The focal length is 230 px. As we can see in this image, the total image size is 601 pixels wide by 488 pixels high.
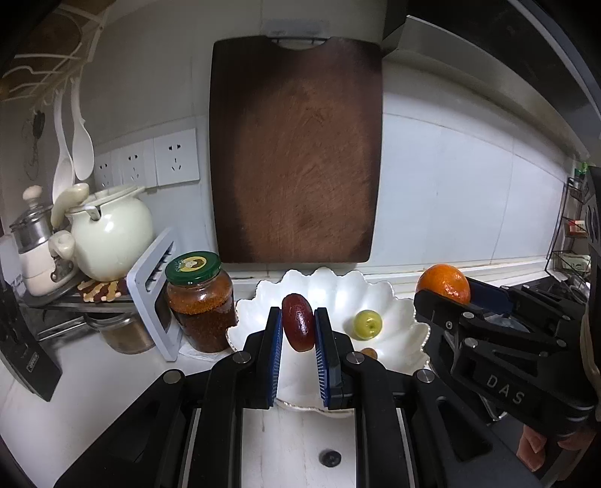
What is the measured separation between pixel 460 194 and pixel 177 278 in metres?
0.54

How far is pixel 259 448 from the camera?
0.20 m

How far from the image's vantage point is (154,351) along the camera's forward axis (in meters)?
0.32

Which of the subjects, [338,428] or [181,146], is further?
[181,146]

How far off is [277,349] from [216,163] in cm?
31.7

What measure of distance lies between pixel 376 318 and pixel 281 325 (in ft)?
0.87

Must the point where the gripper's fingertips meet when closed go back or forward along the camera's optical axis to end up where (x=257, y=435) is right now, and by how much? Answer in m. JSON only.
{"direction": "forward", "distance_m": 0.083}

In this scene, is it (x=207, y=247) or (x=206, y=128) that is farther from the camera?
(x=207, y=247)

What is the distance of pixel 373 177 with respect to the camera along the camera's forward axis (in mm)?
339

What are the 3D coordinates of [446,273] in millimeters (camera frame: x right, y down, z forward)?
(103, 13, 136)

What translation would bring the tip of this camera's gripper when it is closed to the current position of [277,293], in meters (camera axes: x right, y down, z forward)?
(-0.035, 0.032, 0.264)

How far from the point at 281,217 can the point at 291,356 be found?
0.710 ft

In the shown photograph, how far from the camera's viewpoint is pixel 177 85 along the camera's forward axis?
0.27 metres

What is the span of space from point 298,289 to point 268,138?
10.32 inches

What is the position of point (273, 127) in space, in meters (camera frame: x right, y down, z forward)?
(-0.036, -0.187, 0.302)

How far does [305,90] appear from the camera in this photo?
0.28 meters

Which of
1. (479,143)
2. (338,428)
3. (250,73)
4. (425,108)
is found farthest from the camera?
(479,143)

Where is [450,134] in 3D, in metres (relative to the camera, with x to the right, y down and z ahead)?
(0.294, -0.233, 0.329)

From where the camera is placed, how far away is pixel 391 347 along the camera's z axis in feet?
1.05

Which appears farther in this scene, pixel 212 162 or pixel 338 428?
pixel 212 162

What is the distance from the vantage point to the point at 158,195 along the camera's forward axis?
36.0 cm

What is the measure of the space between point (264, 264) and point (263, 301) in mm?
88

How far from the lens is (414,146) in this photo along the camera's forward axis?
344mm

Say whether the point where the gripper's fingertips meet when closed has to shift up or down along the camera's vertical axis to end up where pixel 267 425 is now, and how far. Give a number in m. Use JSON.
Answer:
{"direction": "down", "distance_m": 0.177}

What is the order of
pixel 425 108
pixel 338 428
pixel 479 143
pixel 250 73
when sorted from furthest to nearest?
pixel 479 143
pixel 425 108
pixel 250 73
pixel 338 428

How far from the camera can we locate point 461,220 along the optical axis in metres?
0.41

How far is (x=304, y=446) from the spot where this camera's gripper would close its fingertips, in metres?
0.20
